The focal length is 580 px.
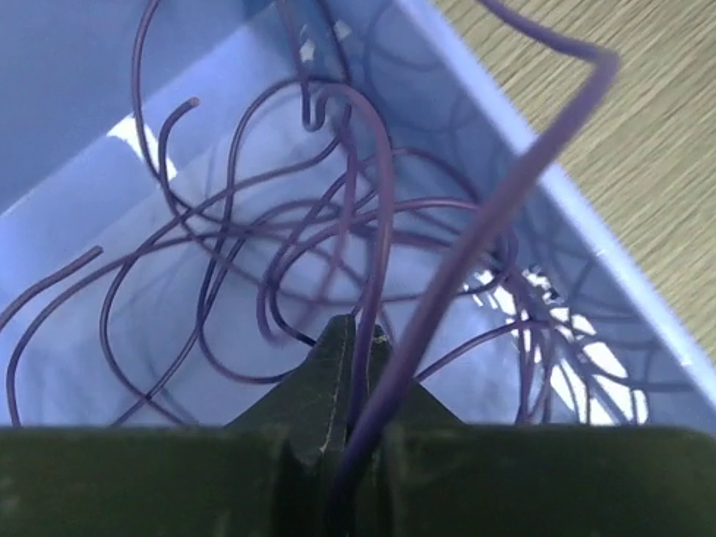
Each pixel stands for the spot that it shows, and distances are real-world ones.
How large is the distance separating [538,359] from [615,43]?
0.326ft

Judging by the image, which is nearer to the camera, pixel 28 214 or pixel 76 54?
pixel 76 54

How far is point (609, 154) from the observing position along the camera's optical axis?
0.567ft

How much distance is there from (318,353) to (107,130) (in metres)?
0.101

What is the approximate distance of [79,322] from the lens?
6.68 inches

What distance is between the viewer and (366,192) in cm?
16.8

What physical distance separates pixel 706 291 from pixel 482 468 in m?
0.172

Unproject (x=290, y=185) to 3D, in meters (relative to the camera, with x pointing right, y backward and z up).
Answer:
(-0.020, -0.169, 0.024)

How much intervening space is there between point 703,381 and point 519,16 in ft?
0.402

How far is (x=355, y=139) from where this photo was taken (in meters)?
0.169

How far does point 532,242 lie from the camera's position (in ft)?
0.438

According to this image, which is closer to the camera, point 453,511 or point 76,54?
point 453,511

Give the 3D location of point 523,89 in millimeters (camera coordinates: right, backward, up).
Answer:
(50, -173, 54)

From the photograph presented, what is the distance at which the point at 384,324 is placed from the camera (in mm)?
169

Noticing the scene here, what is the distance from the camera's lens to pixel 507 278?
166 millimetres

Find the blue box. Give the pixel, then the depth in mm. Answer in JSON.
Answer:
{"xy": [27, 79], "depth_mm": 126}

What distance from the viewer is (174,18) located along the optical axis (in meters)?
0.143

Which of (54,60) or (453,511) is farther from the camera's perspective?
(54,60)

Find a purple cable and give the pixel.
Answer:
(333,198)
